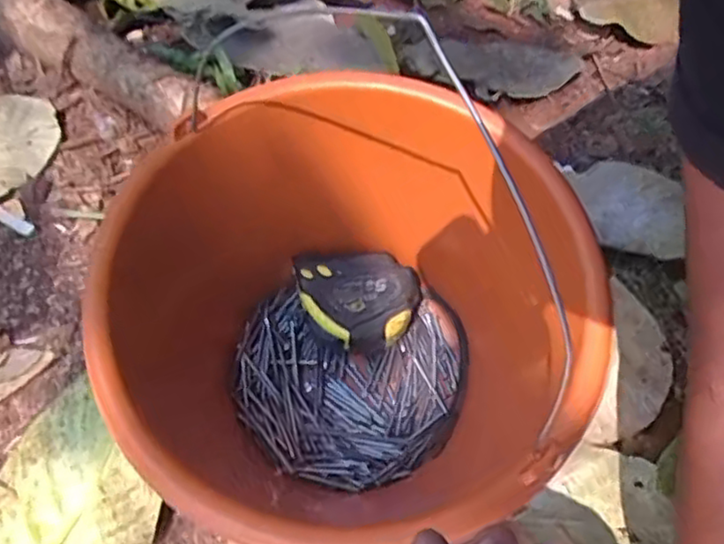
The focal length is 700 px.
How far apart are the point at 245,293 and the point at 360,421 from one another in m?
0.115

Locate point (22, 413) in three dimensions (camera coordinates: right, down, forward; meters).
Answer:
(-0.235, 0.098, 0.479)

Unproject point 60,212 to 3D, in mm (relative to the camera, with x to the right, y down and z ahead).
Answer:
(-232, -46, 538)

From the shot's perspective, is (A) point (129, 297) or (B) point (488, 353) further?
(B) point (488, 353)

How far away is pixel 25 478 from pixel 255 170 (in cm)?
25.3

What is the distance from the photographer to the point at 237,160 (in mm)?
401

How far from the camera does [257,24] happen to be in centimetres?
65.2

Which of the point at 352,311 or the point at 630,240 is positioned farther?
the point at 630,240

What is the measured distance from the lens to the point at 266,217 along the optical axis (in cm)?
44.0

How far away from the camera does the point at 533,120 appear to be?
25.33 inches

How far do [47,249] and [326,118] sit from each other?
0.875 ft

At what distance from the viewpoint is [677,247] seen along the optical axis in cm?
52.6

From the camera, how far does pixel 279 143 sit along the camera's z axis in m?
0.406

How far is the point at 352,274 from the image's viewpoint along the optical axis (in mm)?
466

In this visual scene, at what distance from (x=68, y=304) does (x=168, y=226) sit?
0.155m

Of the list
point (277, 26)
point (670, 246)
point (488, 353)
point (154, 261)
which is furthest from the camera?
point (277, 26)

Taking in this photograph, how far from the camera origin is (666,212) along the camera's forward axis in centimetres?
55.0

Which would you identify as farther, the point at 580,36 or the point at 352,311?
the point at 580,36

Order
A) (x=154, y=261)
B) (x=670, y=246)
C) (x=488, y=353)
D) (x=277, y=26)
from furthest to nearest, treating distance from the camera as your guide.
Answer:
(x=277, y=26) → (x=670, y=246) → (x=488, y=353) → (x=154, y=261)

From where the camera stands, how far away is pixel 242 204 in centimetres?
42.6

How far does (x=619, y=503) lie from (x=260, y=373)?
0.247 metres

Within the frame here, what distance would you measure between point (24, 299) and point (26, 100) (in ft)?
0.530

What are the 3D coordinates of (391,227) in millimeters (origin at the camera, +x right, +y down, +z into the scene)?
(20, -30, 465)
